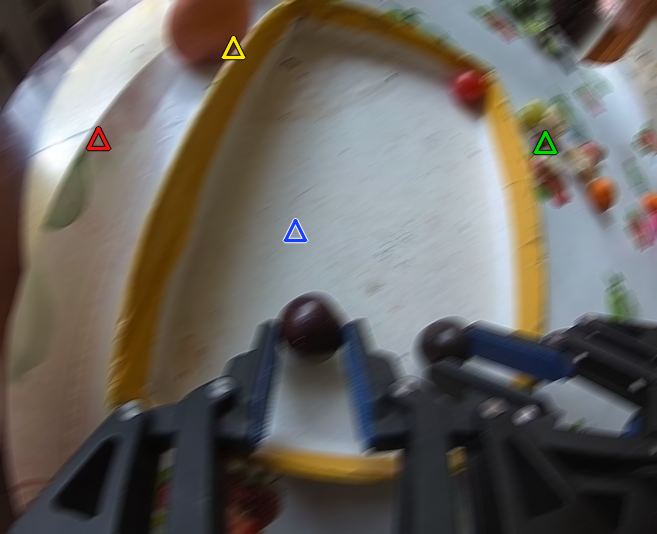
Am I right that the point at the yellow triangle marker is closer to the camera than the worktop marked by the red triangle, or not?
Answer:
No
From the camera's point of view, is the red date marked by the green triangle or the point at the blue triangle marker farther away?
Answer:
red date marked by the green triangle
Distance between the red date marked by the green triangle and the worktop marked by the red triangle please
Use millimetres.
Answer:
366
